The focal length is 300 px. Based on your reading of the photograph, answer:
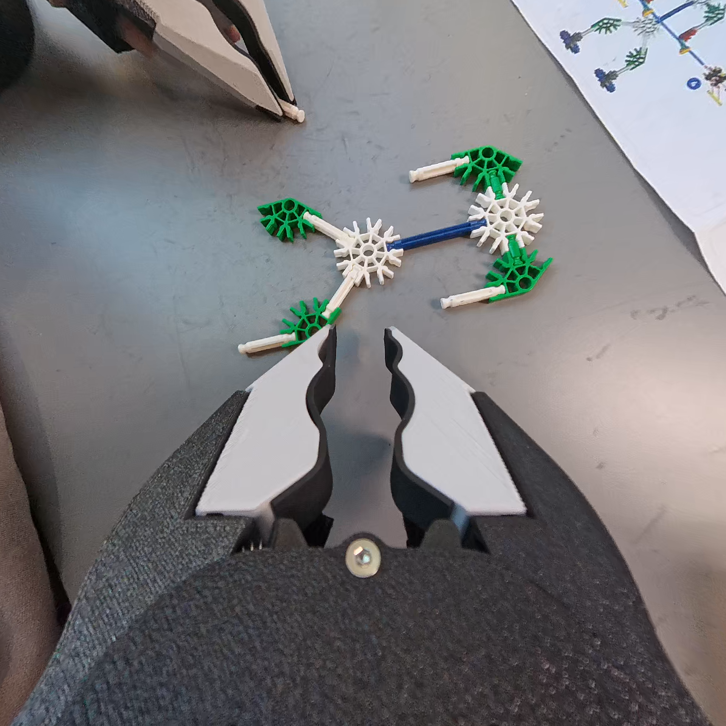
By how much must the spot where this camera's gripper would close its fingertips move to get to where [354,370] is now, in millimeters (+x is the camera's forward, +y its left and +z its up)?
(16, 5, -18)

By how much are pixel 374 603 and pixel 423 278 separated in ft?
0.501

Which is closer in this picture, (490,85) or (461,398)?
(461,398)

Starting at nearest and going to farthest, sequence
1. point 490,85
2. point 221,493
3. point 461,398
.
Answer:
1. point 221,493
2. point 461,398
3. point 490,85

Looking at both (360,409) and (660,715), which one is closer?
(660,715)

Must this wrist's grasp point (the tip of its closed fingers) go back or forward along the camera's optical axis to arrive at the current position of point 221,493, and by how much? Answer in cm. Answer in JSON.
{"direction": "back", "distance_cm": 8.7}

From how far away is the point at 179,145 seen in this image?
19.1 cm

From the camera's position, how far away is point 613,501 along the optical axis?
15.0cm

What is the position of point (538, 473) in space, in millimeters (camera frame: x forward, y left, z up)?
(71, -41, -26)

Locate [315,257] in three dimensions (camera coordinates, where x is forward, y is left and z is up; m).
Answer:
(0.177, 0.028, 0.061)

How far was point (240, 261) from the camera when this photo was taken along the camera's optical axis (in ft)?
0.592

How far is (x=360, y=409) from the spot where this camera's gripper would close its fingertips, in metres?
0.042

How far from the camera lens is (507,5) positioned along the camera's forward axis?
180 mm

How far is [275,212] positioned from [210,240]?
0.144 feet

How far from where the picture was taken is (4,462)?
16.2 centimetres

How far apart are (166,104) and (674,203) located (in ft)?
0.993

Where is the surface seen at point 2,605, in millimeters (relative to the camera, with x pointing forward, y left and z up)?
(148, 176, -118)

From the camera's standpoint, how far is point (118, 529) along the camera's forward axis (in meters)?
0.061

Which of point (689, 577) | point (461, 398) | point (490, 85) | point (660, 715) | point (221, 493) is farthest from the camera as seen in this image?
point (490, 85)

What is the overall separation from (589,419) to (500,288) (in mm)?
81

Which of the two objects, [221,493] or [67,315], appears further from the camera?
[67,315]

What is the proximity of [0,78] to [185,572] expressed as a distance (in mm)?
343

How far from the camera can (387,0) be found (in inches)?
7.39

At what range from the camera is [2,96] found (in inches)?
8.11

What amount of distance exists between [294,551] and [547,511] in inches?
2.02

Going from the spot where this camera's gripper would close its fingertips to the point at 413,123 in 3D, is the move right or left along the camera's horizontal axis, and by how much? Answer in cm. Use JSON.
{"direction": "right", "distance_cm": 3.0}

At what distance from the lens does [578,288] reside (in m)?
0.162
